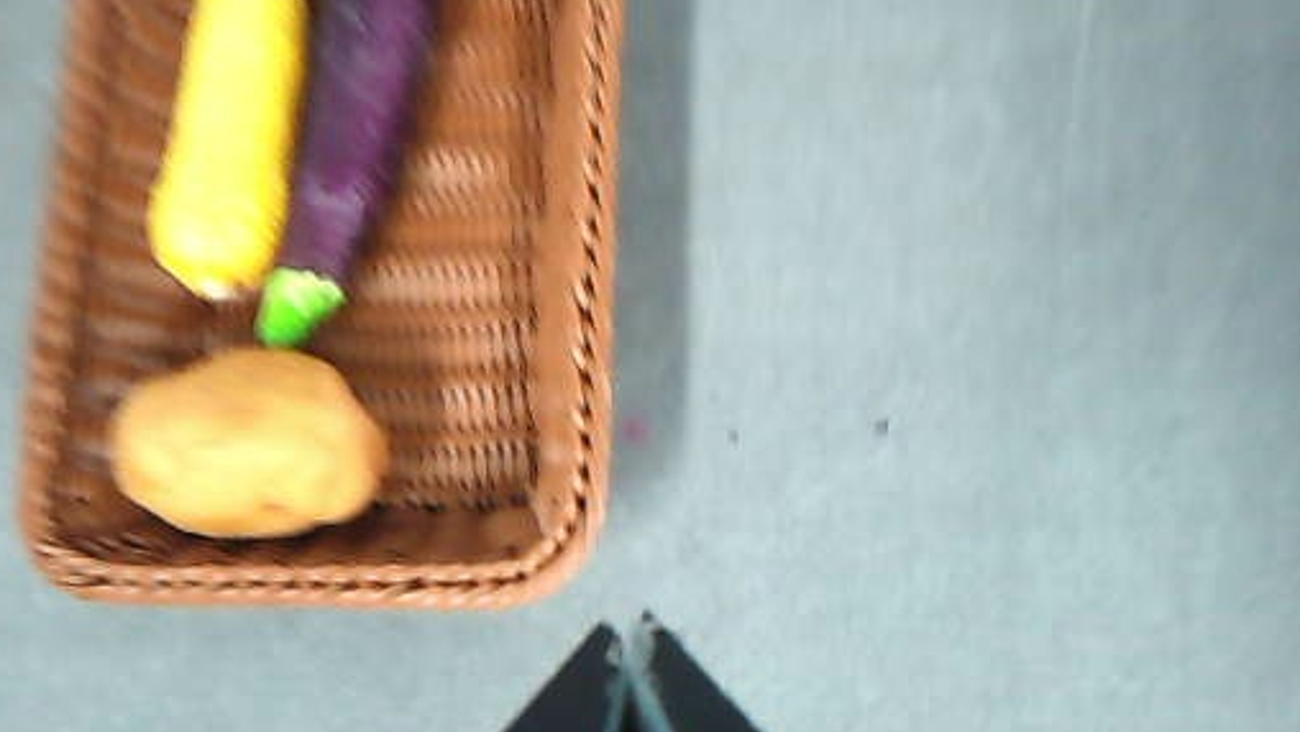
Query: Locate the basket with one point.
Result: (546, 200)
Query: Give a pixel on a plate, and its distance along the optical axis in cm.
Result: No plate in this image.
Query: Check whether the camera can see a purple eggplant. Return a boolean.
Result: True
Query: Point to the tan potato, then give the depth in cm.
Result: (244, 446), 35.6 centimeters
